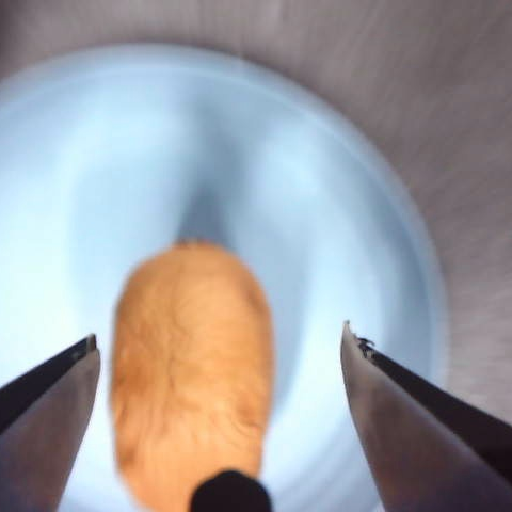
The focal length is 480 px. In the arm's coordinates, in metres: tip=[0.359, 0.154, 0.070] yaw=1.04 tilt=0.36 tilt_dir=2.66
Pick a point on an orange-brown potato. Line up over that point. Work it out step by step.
Orange-brown potato: pixel (194, 349)
Spot straight below the gripper: (222, 347)
Offset right in the picture ≈ -0.008 m
Offset up in the picture ≈ 0.000 m
Picture right, in the arm's axes = (cos(yaw), sin(yaw)) = (cos(1.04), sin(1.04)) = (0.506, 0.862)
Picture up, in the arm's axes = (-sin(yaw), cos(yaw)) = (-0.862, 0.506)
Move = offset right × picture right + offset up × picture up = -0.008 × (0.506, 0.862) + 0.000 × (-0.862, 0.506) = (-0.004, -0.007) m
Target = tip + move = (0.359, 0.154) + (-0.004, -0.007) = (0.355, 0.147) m
Distance to move = √((-0.004)² + (-0.007)²) = 0.008 m
Already lined up (within 0.02 m)? 0.008 < 0.02, so yes
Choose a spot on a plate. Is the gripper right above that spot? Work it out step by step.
Plate: pixel (111, 154)
Spot straight below the gripper: (222, 347)
Offset right in the picture ≈ -0.042 m
Offset up in the picture ≈ 0.061 m
Picture right, in the arm's axes = (cos(yaw), sin(yaw)) = (cos(1.04), sin(1.04)) = (0.506, 0.862)
Picture up, in the arm's axes = (-sin(yaw), cos(yaw)) = (-0.862, 0.506)
Move = offset right × picture right + offset up × picture up = -0.042 × (0.506, 0.862) + 0.061 × (-0.862, 0.506) = (-0.074, -0.005) m
Target = tip + move = (0.359, 0.154) + (-0.074, -0.005) = (0.285, 0.149) m
Distance to move = √((-0.074)² + (-0.005)²) = 0.074 m
Lined up (within 0.02 m)? 0.074 ≥ 0.02, so no
